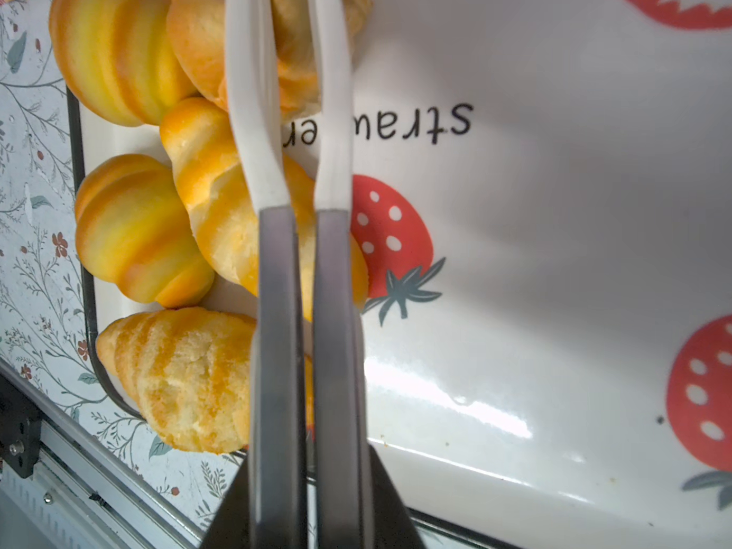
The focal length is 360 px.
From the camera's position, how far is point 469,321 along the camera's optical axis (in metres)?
0.158

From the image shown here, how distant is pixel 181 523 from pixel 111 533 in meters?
0.087

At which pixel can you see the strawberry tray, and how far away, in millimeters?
[578, 229], 142 millimeters

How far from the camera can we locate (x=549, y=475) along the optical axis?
0.520 ft

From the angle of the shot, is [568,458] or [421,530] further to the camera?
[421,530]

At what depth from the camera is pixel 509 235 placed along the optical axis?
14.9cm

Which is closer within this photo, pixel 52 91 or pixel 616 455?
pixel 616 455

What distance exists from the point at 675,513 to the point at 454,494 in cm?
7.5

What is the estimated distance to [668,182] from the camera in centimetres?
13.3

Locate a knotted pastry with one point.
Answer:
(296,53)

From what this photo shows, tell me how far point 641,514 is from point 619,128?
13.2 centimetres

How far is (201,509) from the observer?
0.231 meters

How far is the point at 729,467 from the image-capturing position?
0.141 meters

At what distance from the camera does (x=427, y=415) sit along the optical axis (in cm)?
17.0

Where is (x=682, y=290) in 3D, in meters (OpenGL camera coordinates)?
(0.104, -0.005, -0.137)

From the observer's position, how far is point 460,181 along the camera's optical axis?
0.150 metres

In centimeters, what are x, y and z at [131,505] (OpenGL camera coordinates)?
(-18.1, -16.7, -25.5)

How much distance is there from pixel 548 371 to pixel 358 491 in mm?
114

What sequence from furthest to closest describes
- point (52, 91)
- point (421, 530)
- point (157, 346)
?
point (52, 91) → point (421, 530) → point (157, 346)
